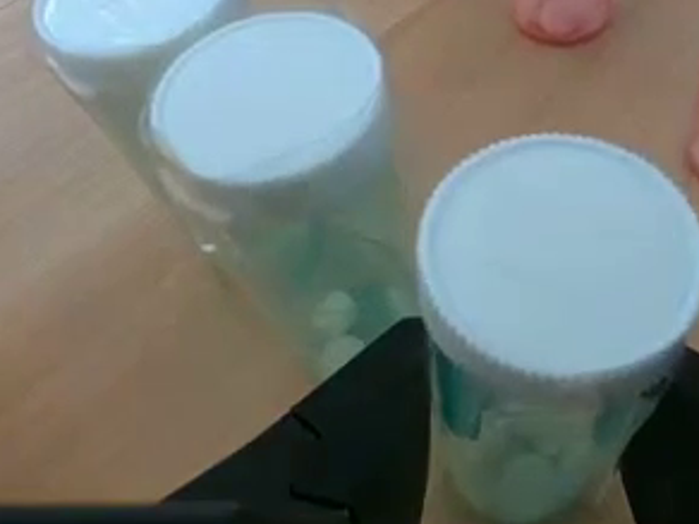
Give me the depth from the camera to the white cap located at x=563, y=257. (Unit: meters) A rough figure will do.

0.07 meters

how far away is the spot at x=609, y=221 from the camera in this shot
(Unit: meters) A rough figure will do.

0.07 meters

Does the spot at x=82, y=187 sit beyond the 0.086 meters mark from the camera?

yes

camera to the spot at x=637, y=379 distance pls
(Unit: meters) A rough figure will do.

0.07 meters

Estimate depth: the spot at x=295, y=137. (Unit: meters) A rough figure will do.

0.08 meters

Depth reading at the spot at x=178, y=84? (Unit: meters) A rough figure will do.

0.09 meters

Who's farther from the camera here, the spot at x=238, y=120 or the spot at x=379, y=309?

the spot at x=379, y=309

